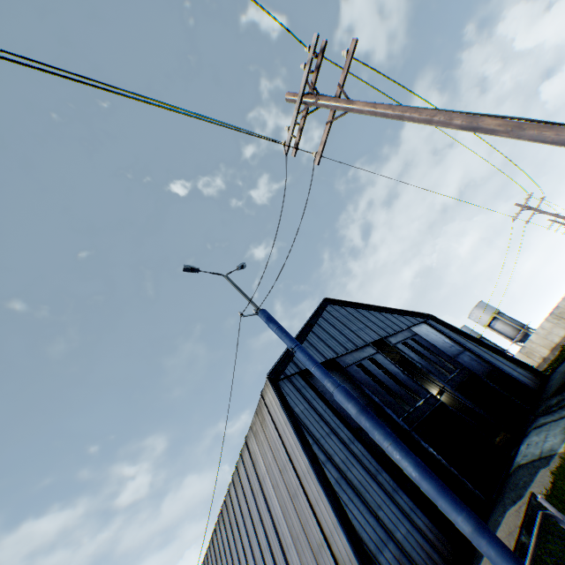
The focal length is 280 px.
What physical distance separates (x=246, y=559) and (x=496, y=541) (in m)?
20.7

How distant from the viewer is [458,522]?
3.87m

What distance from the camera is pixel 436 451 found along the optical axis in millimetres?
15305

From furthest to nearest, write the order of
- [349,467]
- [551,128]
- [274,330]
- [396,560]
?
[349,467], [396,560], [274,330], [551,128]

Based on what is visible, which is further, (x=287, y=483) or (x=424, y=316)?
(x=424, y=316)

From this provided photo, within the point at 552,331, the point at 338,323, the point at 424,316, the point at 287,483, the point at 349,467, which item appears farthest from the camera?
the point at 552,331

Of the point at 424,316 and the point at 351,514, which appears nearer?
the point at 351,514

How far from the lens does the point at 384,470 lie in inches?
535

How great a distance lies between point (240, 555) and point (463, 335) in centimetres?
2758

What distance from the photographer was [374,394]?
1783 cm

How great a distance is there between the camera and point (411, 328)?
27.7m

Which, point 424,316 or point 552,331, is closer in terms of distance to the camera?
point 424,316

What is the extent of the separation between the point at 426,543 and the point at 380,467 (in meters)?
2.97

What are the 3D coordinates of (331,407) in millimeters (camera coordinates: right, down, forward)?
(2749, 7009, 15852)

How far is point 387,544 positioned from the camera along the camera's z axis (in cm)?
1087

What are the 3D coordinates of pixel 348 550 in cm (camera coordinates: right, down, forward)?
(241, 982, 1035)

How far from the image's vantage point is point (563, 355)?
32719mm

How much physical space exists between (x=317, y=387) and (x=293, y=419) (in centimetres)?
359

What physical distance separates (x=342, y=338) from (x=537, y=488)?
515 inches

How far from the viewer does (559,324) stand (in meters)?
39.6

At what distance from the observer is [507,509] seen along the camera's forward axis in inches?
462

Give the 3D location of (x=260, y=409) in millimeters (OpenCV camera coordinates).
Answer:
(-1297, 7595, 16938)

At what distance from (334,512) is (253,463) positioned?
7852mm
